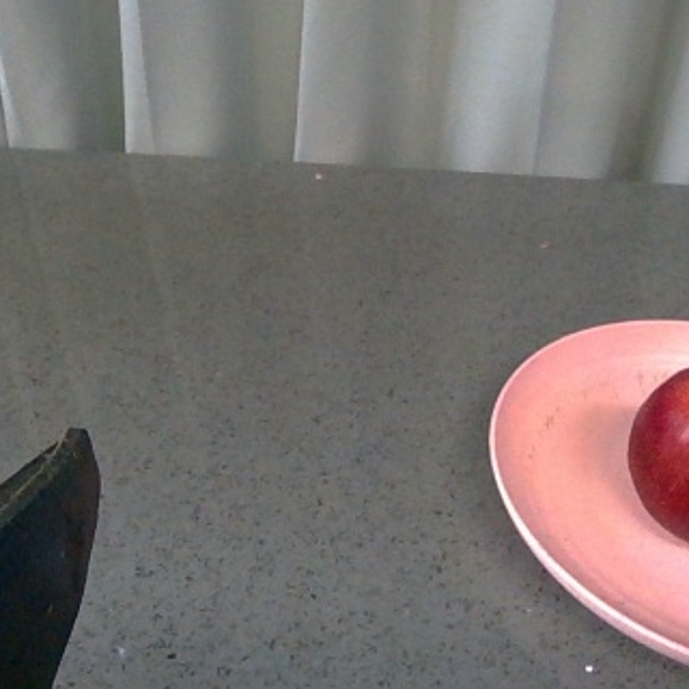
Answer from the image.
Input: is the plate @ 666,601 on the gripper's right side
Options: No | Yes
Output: Yes
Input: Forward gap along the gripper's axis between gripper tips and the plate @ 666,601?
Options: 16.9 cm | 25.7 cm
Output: 16.9 cm
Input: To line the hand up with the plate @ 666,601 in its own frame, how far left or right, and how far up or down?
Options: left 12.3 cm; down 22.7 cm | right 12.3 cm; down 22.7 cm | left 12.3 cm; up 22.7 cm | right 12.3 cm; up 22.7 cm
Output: right 12.3 cm; down 22.7 cm
